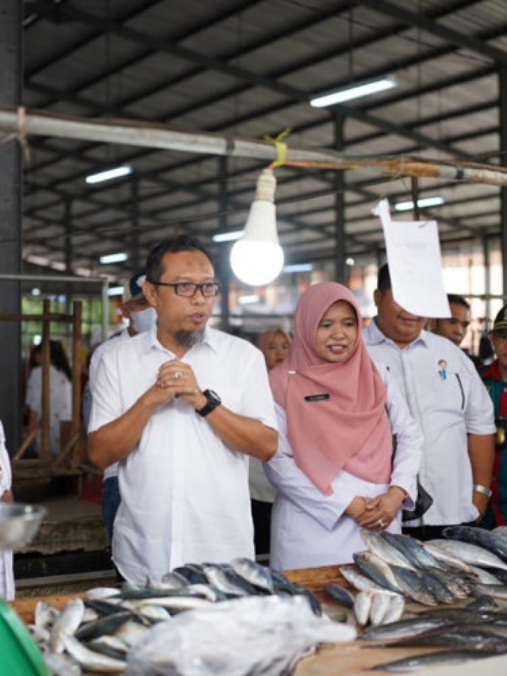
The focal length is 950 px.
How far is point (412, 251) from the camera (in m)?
2.83
